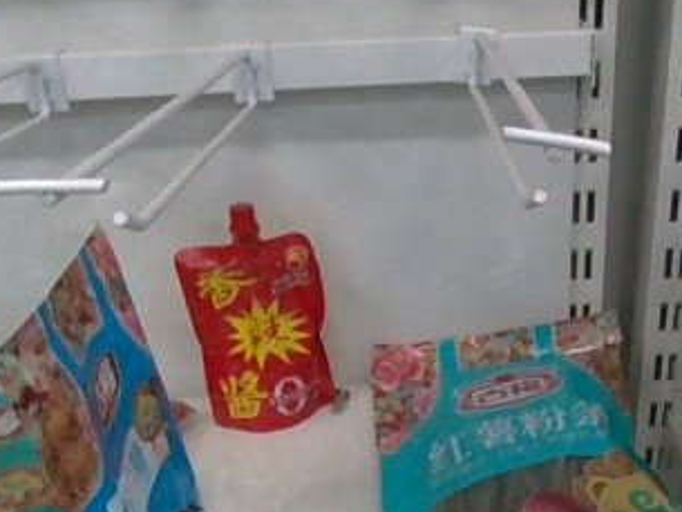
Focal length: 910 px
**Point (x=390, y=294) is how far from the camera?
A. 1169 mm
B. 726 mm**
B

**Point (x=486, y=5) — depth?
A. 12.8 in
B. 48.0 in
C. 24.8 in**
C

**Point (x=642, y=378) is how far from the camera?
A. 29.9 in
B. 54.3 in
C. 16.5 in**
A

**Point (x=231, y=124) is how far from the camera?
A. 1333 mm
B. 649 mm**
B

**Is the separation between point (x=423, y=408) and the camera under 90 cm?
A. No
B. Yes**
B

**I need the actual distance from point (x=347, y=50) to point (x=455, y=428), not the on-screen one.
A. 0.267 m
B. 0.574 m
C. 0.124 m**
A

